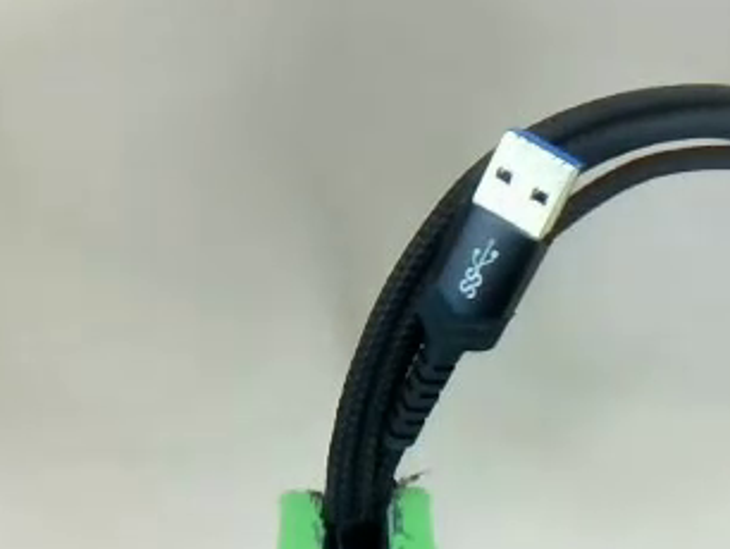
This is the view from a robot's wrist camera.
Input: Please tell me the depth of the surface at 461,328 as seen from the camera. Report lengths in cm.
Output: Roughly 12.3 centimetres.
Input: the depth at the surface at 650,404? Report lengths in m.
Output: It's roughly 0.283 metres from the lens.
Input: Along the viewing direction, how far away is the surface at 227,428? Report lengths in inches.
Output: 10.9 inches from the camera.
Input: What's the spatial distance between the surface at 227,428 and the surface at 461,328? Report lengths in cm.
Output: 17.1 centimetres
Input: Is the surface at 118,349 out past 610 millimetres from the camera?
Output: no
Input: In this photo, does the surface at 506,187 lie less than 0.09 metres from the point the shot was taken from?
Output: no
